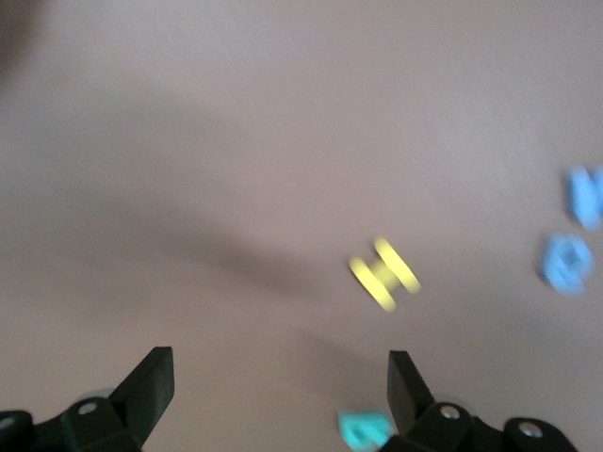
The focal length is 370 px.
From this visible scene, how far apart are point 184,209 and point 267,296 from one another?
8.0cm

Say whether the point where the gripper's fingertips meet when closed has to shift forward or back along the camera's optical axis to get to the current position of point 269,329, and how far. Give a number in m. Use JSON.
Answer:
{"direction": "forward", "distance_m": 0.092}

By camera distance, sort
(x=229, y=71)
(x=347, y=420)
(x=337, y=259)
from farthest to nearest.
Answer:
(x=347, y=420) > (x=337, y=259) > (x=229, y=71)

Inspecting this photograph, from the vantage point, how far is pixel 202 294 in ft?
0.825

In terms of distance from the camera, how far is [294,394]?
0.883 feet

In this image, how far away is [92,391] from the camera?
273mm

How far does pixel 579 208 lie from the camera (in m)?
0.224

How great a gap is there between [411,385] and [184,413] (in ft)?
0.719

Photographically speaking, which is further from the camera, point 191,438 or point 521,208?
point 191,438

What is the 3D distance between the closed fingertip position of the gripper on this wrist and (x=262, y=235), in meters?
0.097

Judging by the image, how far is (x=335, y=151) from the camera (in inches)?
8.88

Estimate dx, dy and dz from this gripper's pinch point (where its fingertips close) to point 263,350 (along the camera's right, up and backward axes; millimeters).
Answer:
(-19, -24, -97)

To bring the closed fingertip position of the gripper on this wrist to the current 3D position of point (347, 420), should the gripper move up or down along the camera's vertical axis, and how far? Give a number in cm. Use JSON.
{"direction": "down", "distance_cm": 7.8}

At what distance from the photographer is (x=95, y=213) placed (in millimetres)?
240

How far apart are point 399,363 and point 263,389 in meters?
0.163

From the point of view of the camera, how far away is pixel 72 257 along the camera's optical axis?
0.813ft

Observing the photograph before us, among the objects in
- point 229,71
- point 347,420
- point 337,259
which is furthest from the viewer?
point 347,420

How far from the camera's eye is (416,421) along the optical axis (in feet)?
0.353

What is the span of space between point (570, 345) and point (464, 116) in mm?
178

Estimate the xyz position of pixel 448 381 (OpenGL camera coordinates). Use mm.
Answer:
(105, -110, -263)

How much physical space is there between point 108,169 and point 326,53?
154 mm

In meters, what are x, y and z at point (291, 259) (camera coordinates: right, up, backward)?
(-0.009, -0.020, -0.244)

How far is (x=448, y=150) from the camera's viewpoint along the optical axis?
0.224m

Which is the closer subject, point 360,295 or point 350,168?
point 350,168

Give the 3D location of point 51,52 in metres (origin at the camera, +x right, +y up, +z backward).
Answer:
(-0.151, 0.106, -0.215)
